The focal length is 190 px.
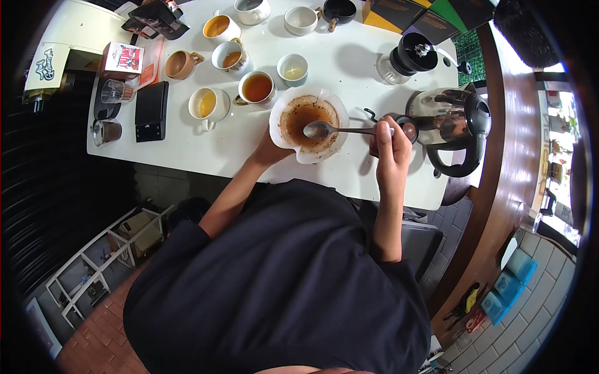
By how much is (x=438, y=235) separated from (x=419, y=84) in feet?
1.979

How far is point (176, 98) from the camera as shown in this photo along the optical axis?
0.449m

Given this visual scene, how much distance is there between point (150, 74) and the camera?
1.330 ft

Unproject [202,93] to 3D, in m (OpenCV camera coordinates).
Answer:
(-0.232, -0.241, 0.414)

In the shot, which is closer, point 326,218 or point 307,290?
point 307,290

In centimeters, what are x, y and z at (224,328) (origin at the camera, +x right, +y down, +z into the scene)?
(-6.3, 13.1, 13.2)

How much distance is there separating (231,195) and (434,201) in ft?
1.866

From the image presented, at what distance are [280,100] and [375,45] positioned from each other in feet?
1.183

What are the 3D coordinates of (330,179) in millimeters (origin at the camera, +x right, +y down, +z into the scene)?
(93, -17, 469)

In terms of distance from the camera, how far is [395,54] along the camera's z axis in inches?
11.59

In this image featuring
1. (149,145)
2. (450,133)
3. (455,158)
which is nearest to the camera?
(450,133)

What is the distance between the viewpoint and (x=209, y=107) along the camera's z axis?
0.445 meters

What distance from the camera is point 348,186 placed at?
470 millimetres

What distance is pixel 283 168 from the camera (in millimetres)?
474

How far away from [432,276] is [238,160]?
1361mm

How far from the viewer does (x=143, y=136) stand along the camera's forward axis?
456 millimetres

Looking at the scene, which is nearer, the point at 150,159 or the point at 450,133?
the point at 450,133

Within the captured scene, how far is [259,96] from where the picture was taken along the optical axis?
1.323ft

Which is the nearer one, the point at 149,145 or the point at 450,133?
the point at 450,133

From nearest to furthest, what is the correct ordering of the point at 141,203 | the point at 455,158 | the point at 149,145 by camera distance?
the point at 455,158
the point at 149,145
the point at 141,203

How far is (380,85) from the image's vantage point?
0.407 metres

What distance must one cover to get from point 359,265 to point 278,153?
24.2 centimetres

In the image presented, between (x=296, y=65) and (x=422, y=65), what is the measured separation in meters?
0.284
